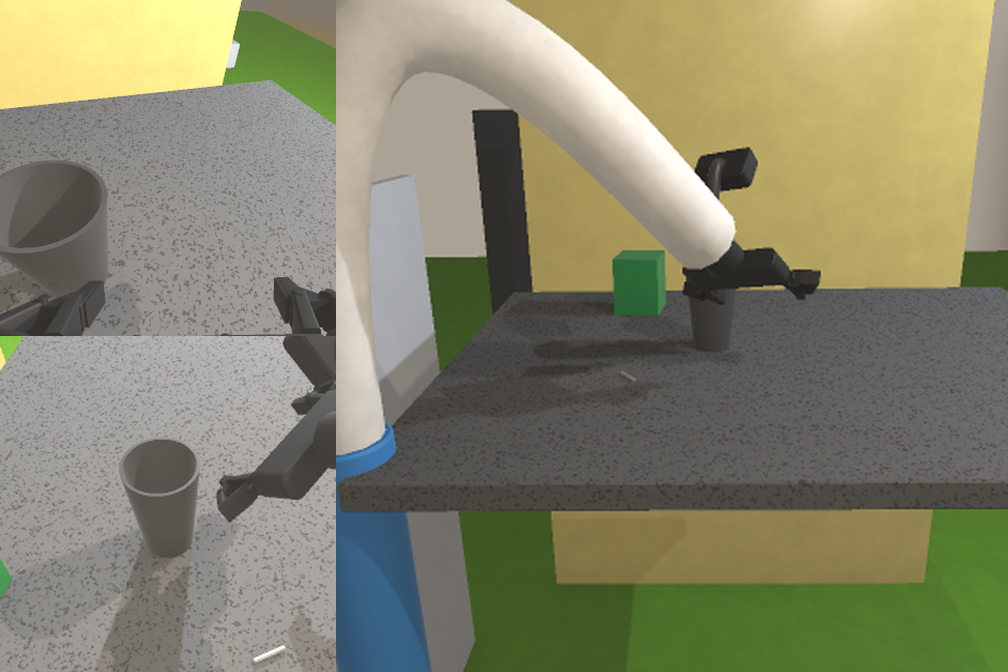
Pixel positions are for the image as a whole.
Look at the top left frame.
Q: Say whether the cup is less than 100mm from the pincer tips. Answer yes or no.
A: No.
